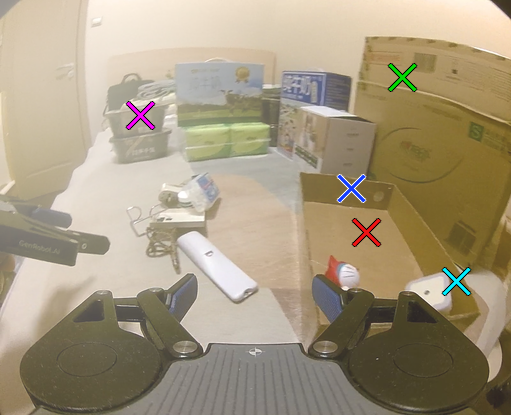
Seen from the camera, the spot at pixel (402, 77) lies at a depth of thirty-five centimetres.
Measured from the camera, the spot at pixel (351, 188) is forty-five centimetres away.
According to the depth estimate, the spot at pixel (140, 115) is sixty centimetres from the camera.
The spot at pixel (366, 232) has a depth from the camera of forty centimetres.
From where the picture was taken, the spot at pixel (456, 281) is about twenty-two centimetres away.
